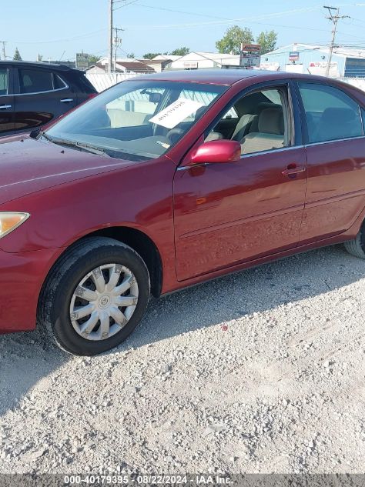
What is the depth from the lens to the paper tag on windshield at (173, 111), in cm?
374.6
